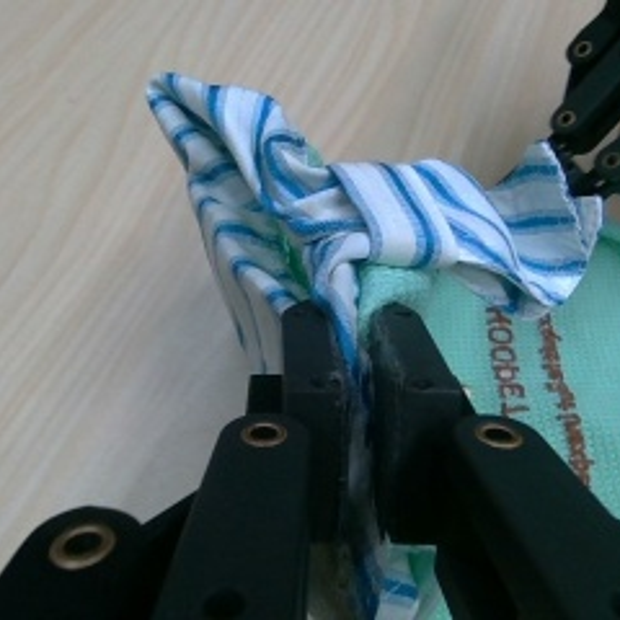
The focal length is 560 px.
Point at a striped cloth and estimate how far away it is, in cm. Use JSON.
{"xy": [303, 220], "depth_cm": 10.0}
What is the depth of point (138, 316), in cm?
22.0
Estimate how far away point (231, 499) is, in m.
0.059
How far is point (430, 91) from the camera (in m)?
0.276
